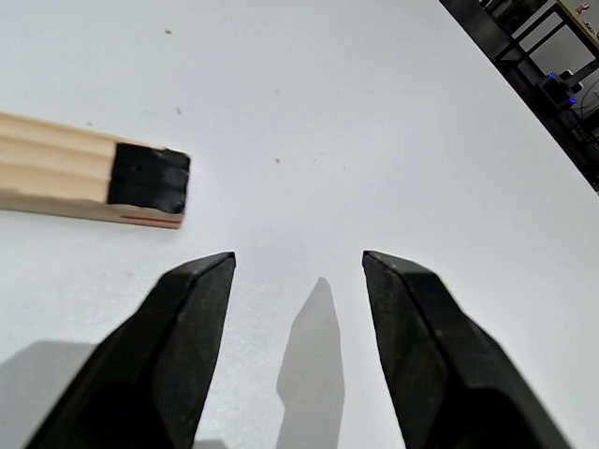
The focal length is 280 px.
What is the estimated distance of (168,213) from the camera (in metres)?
0.092

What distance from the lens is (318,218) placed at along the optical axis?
12.8cm

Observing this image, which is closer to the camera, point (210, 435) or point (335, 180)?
point (210, 435)

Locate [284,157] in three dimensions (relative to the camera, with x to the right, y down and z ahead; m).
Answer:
(-0.007, -0.039, 0.133)

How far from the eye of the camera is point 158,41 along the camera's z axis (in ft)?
0.420

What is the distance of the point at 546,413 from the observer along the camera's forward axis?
5.0cm

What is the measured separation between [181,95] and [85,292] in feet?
0.286

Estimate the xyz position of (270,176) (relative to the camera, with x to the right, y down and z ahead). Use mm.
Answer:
(-13, -29, 126)

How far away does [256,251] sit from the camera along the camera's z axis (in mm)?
110

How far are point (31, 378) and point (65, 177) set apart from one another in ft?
0.174

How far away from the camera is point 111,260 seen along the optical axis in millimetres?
87

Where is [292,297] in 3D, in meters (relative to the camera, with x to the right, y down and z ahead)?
(-0.003, 0.022, 0.108)

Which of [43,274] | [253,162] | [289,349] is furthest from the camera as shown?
[253,162]

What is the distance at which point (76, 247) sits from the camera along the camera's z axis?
8.4 cm

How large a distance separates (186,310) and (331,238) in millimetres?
77

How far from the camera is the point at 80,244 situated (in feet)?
0.279

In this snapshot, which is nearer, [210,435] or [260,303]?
[210,435]

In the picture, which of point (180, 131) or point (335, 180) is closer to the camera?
point (180, 131)

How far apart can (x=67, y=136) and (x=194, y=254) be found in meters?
0.051

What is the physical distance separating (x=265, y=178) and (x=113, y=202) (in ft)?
0.192

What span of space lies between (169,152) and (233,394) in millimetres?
81

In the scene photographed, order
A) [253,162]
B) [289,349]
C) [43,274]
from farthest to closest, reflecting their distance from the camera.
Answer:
[253,162]
[289,349]
[43,274]

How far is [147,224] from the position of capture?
3.72 inches
